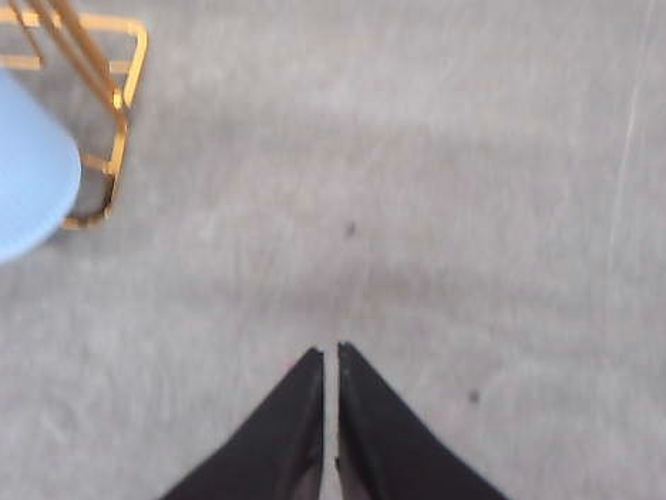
The camera's distance to the spot at (390, 315) is greater than its distance to the spot at (275, 479) by 25.0 cm.
The z-distance from the camera to the spot at (242, 20) is 38.7 cm.
The distance from the spot at (275, 479) to the spot at (461, 155) is 30.0 cm.
The spot at (288, 345) lies at roughly 32.5 cm from the camera.
Of the spot at (49, 460) and the spot at (461, 155), the camera is farther from the spot at (461, 155).
